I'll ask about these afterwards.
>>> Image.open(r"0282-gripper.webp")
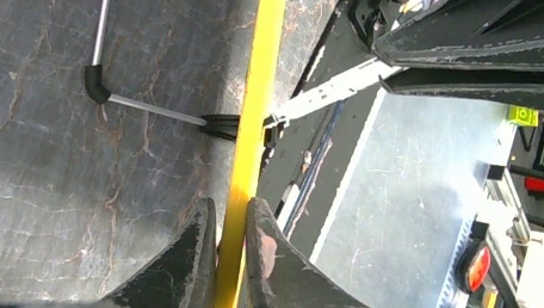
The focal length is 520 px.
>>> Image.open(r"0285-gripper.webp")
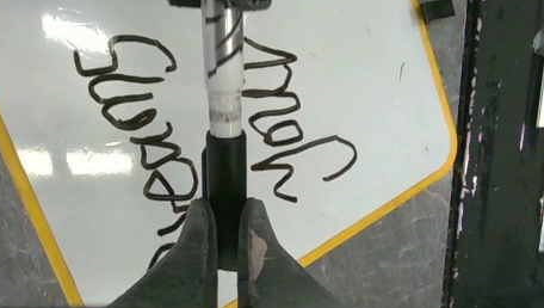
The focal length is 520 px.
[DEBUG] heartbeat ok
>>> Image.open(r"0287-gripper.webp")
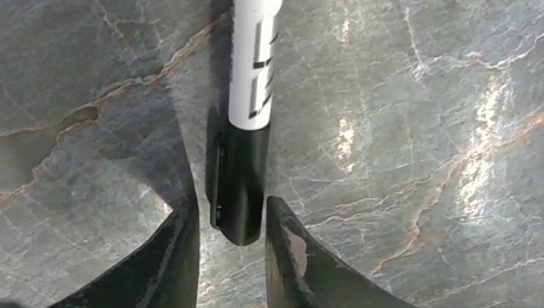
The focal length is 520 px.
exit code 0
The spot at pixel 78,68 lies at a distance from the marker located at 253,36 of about 1.6 in.
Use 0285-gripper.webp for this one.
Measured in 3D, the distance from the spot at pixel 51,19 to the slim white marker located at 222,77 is 5.7 in.
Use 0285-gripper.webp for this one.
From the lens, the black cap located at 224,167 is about 5.3 in away.
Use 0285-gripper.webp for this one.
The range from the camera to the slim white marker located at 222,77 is 4.9 in.
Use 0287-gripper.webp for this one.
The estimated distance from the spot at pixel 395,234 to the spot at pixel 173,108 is 3.8 in.
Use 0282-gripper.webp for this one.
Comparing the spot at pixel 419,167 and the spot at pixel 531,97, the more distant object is the spot at pixel 419,167.
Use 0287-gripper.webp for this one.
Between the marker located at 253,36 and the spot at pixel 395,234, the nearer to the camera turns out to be the marker located at 253,36.
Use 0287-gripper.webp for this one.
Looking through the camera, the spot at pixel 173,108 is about 5.0 in away.
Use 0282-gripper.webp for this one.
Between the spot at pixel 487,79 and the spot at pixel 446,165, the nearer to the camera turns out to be the spot at pixel 487,79.
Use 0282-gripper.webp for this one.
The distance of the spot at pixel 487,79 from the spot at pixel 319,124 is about 12.6 in.
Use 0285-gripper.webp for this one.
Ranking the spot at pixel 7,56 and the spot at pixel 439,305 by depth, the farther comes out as the spot at pixel 439,305.
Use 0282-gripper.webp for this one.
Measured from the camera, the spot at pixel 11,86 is 11.1 in away.
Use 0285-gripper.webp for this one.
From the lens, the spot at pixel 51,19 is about 9.0 in away.
